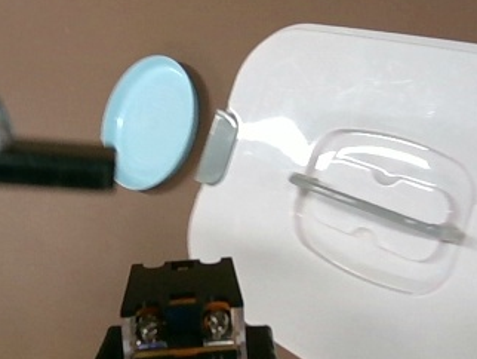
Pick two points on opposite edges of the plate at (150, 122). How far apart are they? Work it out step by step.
Real size ~ 18.1 cm
Edge pixels: (133, 188), (166, 57)
Apparent size = sqrt((166 - 133)**2 + (188 - 57)**2) = 135 px
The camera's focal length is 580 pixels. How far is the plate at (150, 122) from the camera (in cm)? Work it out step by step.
Depth = focal length * real size / apparent size = 580 * 18.1 / 135 = 77.8 cm
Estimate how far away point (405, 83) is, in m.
0.388
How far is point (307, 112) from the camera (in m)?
0.439
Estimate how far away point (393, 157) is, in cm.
38.5
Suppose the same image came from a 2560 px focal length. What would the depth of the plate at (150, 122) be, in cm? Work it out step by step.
Depth = focal length * real size / apparent size = 2560 * 18.1 / 135 = 343.2 cm
